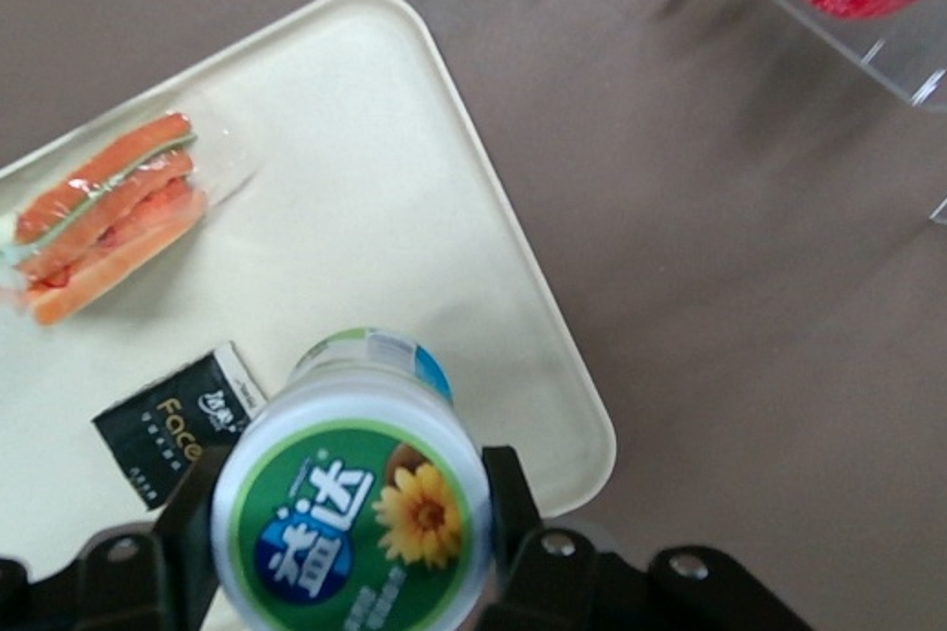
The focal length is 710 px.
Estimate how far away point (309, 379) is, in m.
0.147
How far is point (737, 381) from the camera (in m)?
0.332
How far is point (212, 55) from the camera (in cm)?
33.1
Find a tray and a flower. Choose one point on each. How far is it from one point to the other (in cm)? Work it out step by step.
Tray: pixel (373, 216), depth ≈ 33.5 cm
Flower: pixel (419, 513), depth ≈ 13.2 cm
Gap in the image plane ≈ 6.3 cm
Depth gap = 33.5 - 13.2 = 20.3 cm
Distance = √(gap in the image plane² + depth gap²) = √(6.3² + 20.3²) = 21.3 cm
